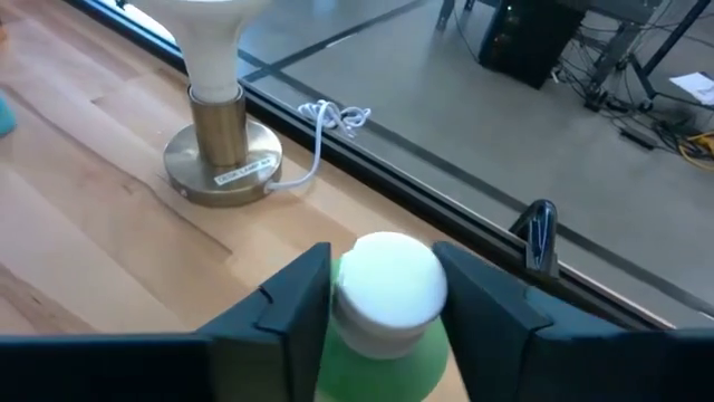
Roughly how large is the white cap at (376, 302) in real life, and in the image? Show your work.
True span ≈ 3.2 cm
Edge pixels: (346, 342), (423, 243)
Apparent span = sqrt((423 - 346)^2 + (342 - 243)^2) = 125 px
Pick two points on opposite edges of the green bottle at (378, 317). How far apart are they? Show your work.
True span ≈ 2.7 cm
Edge pixels: (330, 317), (437, 317)
Apparent span = 437 - 330 = 107 px
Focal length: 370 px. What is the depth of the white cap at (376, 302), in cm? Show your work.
Depth = focal length * true span / apparent span = 370 * 3.2 / 125 = 9.5 cm
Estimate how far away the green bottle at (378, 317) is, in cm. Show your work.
Depth = focal length * true span / apparent span = 370 * 2.7 / 107 = 9.3 cm
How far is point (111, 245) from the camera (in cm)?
25.7
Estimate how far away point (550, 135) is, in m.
2.011
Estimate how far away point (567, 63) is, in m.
2.442
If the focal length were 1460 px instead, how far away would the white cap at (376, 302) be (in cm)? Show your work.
Depth = focal length * true span / apparent span = 1460 * 3.2 / 125 = 37.4 cm
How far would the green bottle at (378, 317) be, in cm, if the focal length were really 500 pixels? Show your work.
Depth = focal length * true span / apparent span = 500 * 2.7 / 107 = 12.6 cm
